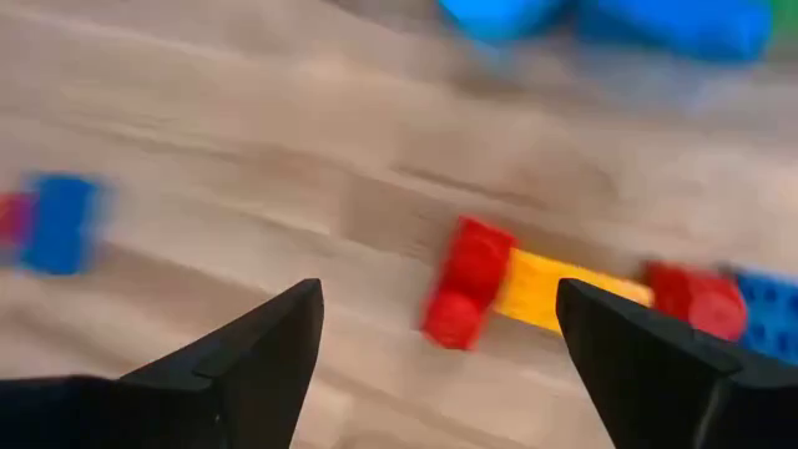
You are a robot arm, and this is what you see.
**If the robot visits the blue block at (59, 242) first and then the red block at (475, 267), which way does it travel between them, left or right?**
right

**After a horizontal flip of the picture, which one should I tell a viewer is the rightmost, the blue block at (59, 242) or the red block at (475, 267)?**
the blue block

